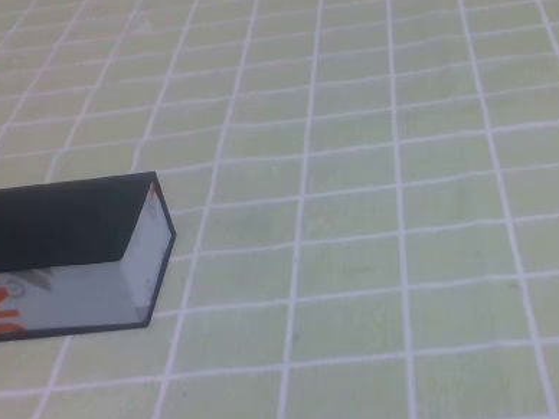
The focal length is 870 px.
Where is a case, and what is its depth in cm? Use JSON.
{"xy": [26, 264], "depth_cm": 35.5}
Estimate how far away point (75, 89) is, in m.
0.550
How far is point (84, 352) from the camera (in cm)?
36.7
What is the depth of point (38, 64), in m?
0.593
